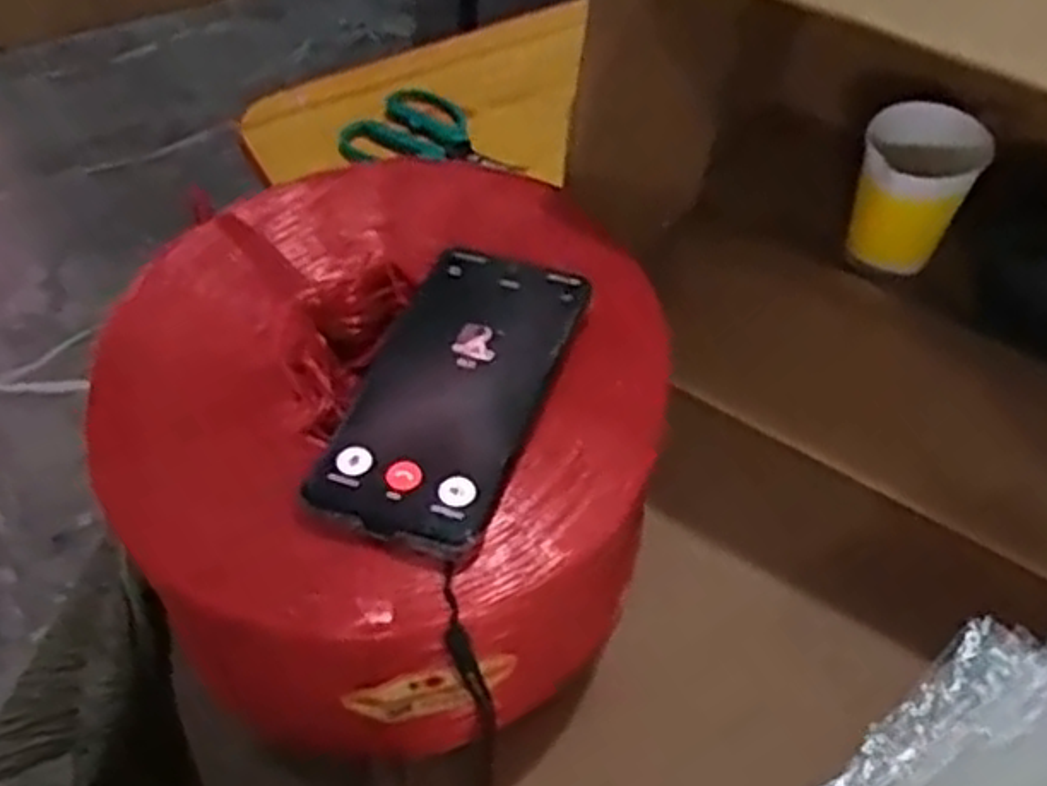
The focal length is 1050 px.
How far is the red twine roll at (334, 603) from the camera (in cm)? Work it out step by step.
Endpoints: (400, 157), (404, 760)
Actual size ≈ 29.8 cm
Apparent size = √((404 - 400)² + (760 - 157)²) = 603 px
Distance from the camera = focal length × actual size / apparent size = 1050 × 29.8 / 603 = 51.9 cm
